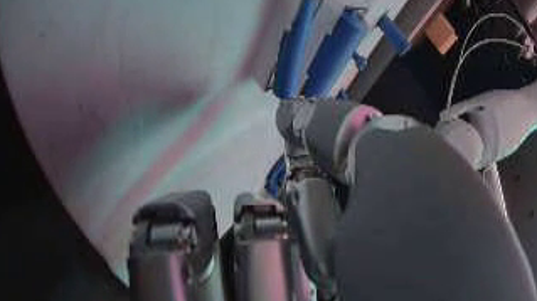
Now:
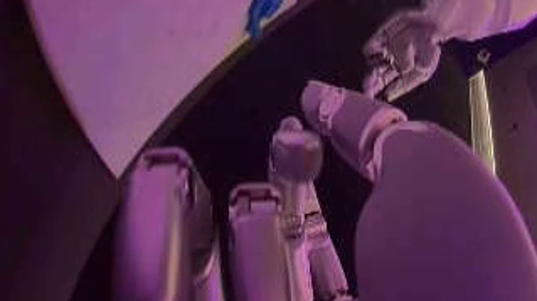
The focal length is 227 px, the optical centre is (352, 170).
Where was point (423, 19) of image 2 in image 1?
hidden
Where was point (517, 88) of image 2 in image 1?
[530, 174]
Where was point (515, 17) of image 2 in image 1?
[504, 148]
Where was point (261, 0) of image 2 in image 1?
[273, 174]
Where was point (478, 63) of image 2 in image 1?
hidden
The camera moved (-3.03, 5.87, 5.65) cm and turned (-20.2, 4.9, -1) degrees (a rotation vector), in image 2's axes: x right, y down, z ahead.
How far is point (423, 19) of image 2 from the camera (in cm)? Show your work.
In image 1: hidden, so can't triangulate
Estimated depth ≈ 31.5 cm
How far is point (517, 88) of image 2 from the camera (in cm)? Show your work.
In image 1: (530, 174)
Lens distortion: too large to triangulate
Estimated depth ≈ 219.8 cm
